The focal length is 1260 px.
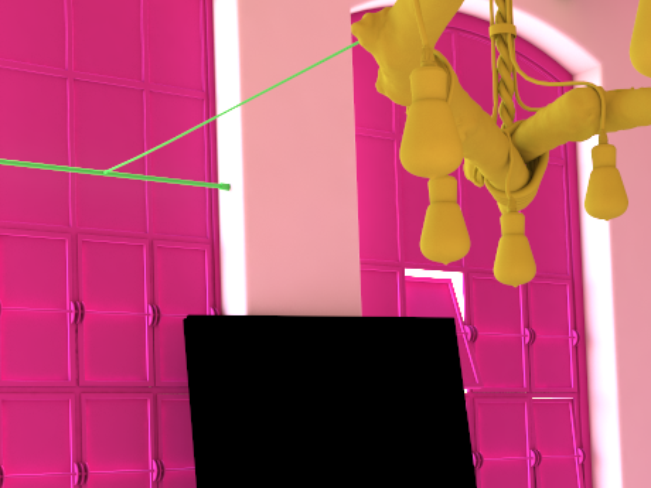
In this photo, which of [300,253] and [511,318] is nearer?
[300,253]

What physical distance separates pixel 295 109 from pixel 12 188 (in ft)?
3.86

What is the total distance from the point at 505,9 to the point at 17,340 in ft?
7.37

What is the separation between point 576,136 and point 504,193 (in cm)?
25

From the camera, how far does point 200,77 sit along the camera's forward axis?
17.0ft

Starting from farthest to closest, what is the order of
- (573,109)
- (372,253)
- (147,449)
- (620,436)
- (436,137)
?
(620,436)
(372,253)
(147,449)
(573,109)
(436,137)

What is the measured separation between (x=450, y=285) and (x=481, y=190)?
0.48 m

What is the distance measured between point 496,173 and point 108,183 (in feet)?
7.22

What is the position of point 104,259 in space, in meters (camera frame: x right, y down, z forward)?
(-0.83, 0.06, 4.81)

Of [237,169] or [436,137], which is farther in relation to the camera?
[237,169]

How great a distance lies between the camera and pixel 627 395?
5.99m

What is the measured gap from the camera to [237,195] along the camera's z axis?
4993mm

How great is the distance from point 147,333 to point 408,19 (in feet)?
9.41

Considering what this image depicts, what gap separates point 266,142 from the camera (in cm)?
505

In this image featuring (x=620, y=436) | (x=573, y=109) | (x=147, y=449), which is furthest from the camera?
(x=620, y=436)

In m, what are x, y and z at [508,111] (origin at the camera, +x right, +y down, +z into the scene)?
(0.47, -0.34, 3.24)

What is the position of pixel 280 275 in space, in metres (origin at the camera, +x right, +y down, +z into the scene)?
(-0.17, 0.12, 4.98)

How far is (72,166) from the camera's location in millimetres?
4802

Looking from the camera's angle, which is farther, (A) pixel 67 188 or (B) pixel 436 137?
(A) pixel 67 188

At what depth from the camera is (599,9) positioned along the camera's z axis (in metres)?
6.28

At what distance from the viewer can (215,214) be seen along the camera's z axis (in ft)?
16.7

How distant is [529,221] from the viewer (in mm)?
6098

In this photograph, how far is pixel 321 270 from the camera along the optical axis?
5097 millimetres
